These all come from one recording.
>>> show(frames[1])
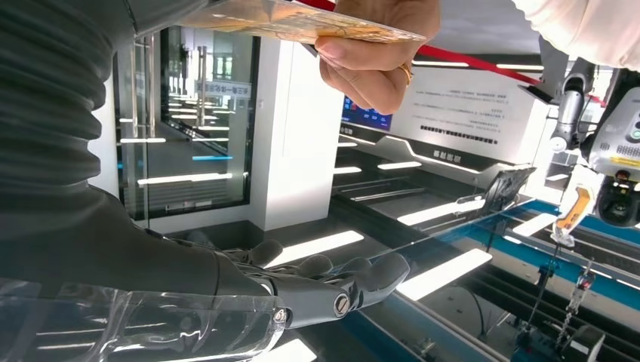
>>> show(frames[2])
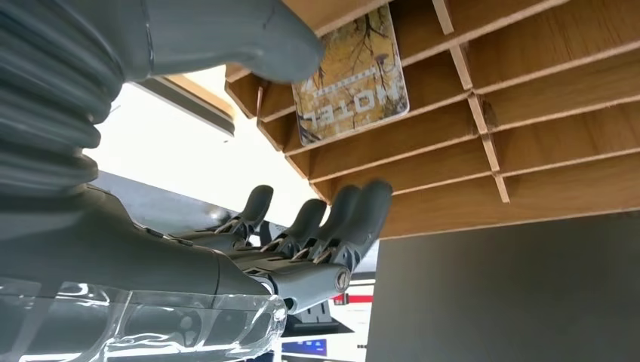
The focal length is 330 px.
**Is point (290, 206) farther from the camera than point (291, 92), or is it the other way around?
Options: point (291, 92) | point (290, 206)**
point (290, 206)

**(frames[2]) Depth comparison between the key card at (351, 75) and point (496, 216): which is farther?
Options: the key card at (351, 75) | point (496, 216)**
point (496, 216)

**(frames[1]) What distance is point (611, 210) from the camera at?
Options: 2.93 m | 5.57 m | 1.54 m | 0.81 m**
1.54 m

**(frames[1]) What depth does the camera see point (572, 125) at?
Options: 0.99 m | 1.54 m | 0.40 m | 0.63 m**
1.54 m

